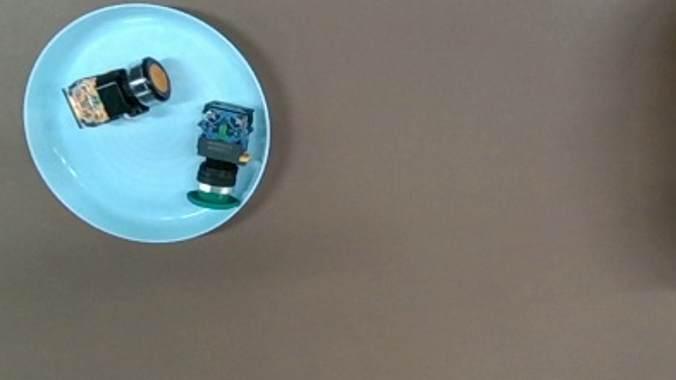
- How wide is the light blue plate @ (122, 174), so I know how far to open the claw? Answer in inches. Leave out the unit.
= 7.3
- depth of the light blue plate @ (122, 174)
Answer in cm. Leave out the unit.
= 52.9
